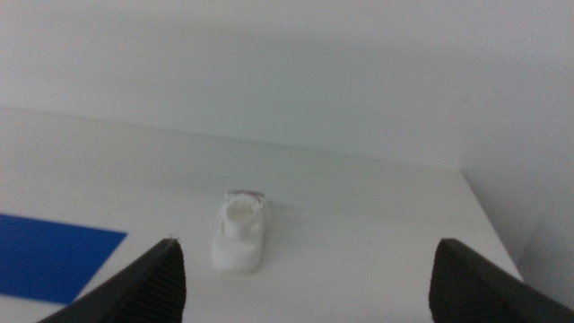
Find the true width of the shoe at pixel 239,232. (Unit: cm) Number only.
4.6
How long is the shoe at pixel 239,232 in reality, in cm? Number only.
8.2
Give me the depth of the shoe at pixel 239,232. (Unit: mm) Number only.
373
